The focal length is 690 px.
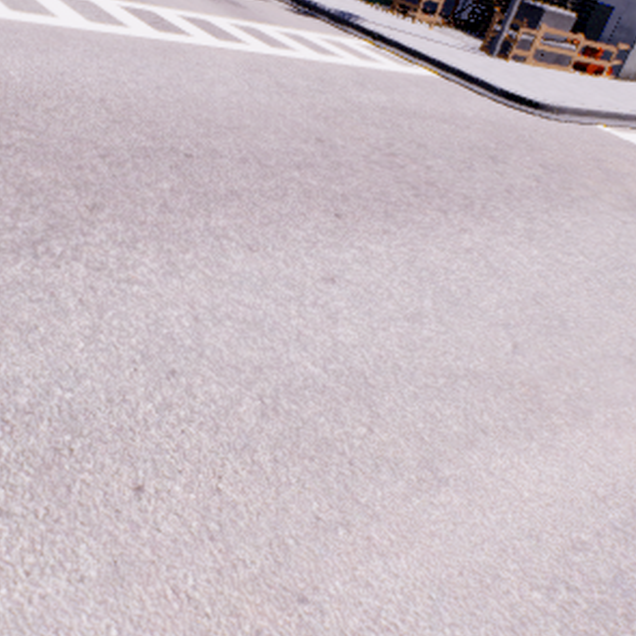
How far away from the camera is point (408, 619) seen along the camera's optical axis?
135 inches

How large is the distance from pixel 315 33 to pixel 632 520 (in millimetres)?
15772

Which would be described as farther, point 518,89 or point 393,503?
point 518,89

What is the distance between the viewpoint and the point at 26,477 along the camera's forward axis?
10.7 ft

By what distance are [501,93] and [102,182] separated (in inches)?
515

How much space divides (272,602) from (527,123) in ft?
46.2

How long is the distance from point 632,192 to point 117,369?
36.1 feet

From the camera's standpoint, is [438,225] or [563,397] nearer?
[563,397]

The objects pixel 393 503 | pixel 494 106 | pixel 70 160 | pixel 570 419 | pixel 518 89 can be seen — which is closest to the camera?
pixel 393 503

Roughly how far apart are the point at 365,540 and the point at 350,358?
5.31 ft

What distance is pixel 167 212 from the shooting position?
6.11m

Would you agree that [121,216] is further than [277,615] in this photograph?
Yes

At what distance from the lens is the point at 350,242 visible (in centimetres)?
687

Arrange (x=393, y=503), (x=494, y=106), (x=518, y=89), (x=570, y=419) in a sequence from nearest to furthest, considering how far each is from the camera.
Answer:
(x=393, y=503) → (x=570, y=419) → (x=494, y=106) → (x=518, y=89)

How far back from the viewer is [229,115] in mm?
9209

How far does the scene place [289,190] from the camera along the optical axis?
7.54 metres

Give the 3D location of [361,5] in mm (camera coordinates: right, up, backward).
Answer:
(1496, 11494, -24635)

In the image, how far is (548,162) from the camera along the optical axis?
1264 centimetres

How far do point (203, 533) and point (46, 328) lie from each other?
171 cm

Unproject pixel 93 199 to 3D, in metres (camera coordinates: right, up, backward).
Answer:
(-2.01, 1.06, -5.85)

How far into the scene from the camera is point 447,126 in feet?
41.8

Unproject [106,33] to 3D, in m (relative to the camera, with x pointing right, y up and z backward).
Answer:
(-3.63, 4.88, -11.02)

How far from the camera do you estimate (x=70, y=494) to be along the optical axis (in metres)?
3.28
